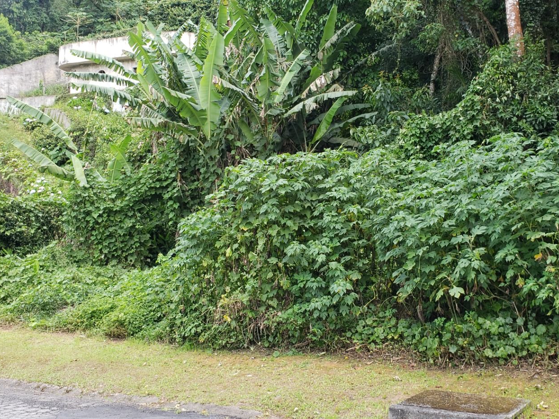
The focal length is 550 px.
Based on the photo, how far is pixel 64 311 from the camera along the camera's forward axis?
33.2ft

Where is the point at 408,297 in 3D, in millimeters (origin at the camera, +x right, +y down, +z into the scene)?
(1616, 1106, 6830)

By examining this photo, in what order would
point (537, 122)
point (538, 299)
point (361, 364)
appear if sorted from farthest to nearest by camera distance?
1. point (537, 122)
2. point (361, 364)
3. point (538, 299)

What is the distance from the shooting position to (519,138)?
6350 mm

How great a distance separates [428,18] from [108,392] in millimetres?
10778

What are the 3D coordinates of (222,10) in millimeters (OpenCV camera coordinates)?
(-1324, -4665, 13100)

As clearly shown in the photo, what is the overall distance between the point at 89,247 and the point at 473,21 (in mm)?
10429

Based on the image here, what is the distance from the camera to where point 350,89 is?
14294 millimetres

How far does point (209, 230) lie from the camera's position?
24.8ft

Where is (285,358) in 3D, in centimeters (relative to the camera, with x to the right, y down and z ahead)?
(8, 191, 711)

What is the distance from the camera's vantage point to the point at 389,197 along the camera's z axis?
21.8 feet

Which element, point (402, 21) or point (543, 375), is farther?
point (402, 21)

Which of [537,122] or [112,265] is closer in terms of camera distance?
[537,122]

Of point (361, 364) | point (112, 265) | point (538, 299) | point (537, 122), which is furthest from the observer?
point (112, 265)

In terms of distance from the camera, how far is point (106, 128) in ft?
69.3

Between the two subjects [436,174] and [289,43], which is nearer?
[436,174]

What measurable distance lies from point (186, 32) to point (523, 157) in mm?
21314

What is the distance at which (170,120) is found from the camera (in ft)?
41.5

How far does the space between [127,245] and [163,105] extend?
3239 millimetres

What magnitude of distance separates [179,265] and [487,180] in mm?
4170

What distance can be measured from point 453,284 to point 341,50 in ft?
30.0

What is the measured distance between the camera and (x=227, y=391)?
5863 mm

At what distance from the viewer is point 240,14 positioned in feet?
41.7
